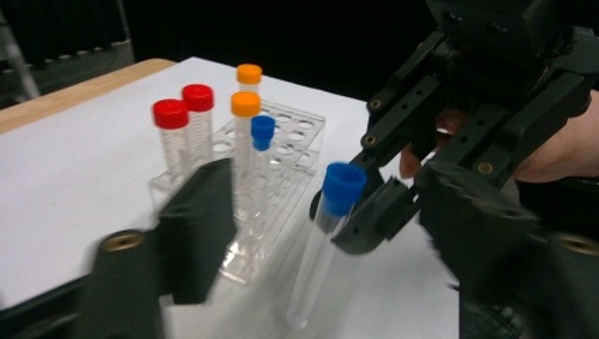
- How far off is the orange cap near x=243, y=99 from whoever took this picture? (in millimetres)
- Roughly 213 mm from the viewpoint.
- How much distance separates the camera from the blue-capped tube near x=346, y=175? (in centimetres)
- Roughly 13.1 cm.
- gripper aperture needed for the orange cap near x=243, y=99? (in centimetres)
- Around 1.8 cm across.
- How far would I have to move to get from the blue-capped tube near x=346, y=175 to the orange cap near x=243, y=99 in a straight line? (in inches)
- 4.5 in
